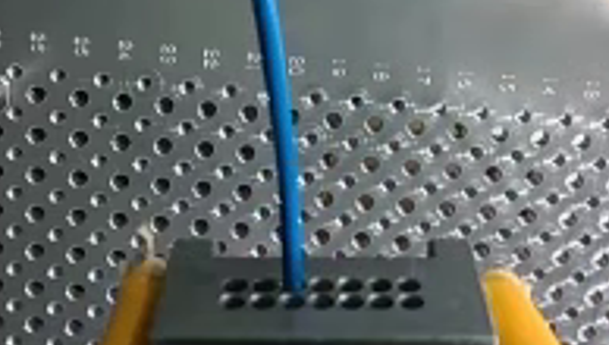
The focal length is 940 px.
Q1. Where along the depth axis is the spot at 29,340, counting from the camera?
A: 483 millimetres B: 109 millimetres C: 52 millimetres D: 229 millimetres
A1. A

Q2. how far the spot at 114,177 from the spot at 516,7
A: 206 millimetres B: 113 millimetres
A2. A

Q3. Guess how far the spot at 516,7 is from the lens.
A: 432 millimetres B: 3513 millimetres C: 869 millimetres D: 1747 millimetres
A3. A

